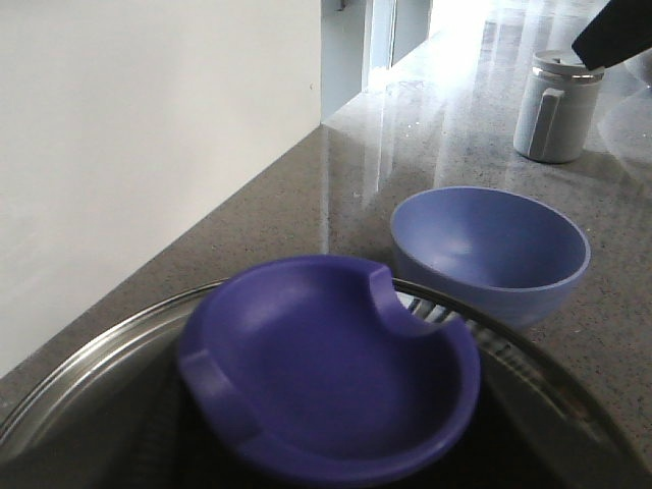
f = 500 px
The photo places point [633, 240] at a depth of 50.4 cm.
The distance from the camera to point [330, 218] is 53.1 cm.
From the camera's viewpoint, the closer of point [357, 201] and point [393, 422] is point [393, 422].
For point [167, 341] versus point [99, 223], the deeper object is point [99, 223].
